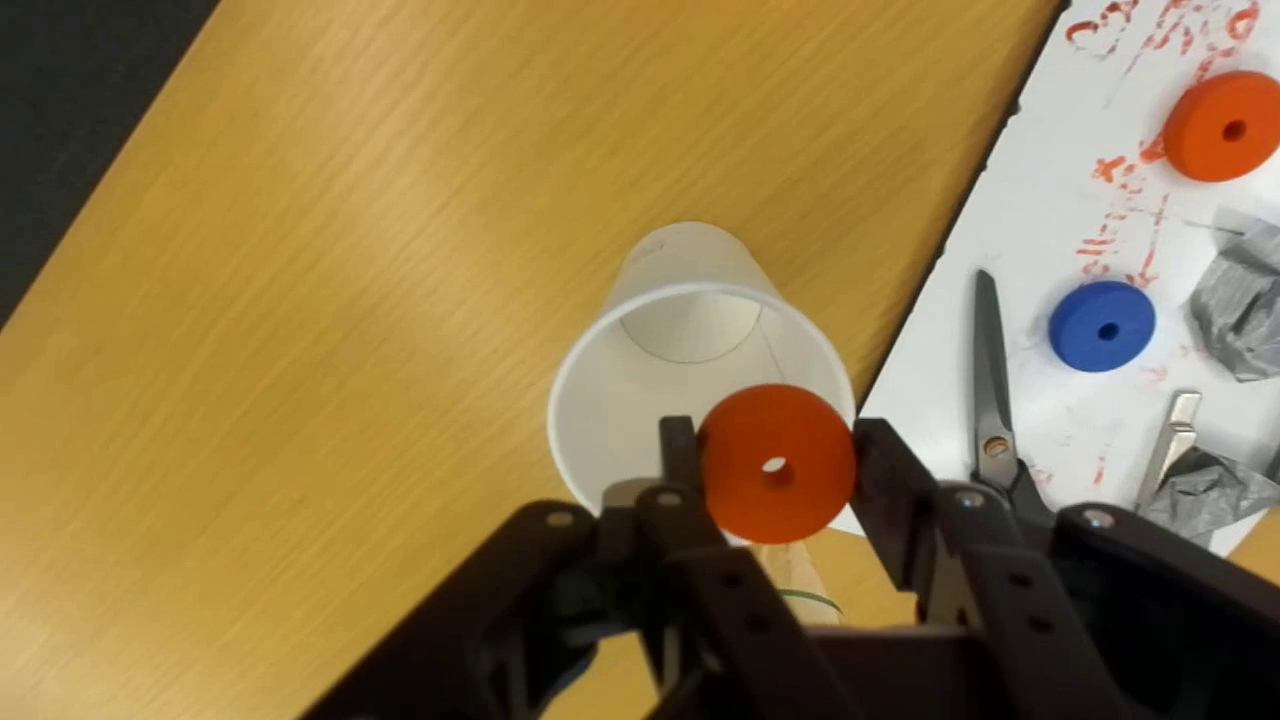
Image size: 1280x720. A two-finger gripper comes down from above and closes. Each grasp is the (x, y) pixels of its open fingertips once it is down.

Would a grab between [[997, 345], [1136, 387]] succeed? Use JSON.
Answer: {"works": false, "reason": "slips"}

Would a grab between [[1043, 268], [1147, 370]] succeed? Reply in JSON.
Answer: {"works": true}

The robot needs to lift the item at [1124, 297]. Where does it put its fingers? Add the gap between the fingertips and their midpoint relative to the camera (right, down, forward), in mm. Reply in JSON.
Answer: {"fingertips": [[1038, 375], [1157, 264]], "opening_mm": 60, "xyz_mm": [183, -18, 298]}

